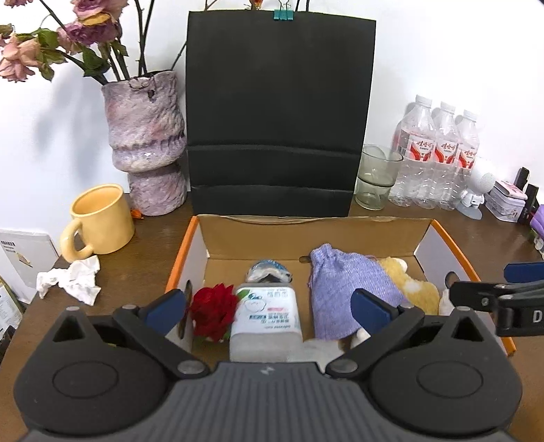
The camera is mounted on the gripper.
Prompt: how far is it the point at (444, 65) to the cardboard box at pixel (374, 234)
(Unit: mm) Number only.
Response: 390

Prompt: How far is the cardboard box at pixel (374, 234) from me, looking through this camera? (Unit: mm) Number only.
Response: 340

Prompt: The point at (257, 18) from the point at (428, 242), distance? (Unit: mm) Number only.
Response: 398

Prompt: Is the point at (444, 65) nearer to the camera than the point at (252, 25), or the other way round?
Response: point at (252, 25)

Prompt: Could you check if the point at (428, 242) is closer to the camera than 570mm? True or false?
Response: True.

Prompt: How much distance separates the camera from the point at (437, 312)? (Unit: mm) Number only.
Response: 223

